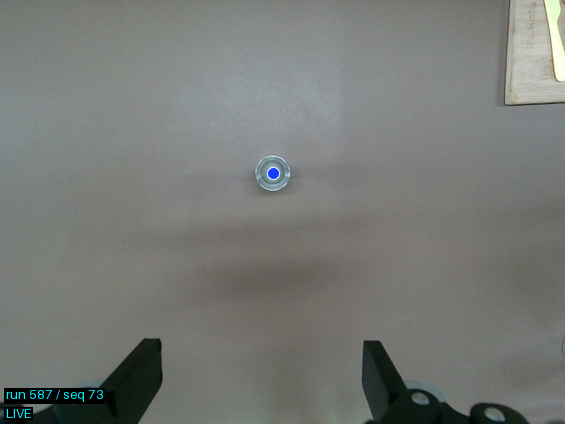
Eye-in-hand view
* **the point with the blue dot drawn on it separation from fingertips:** 35.4 centimetres
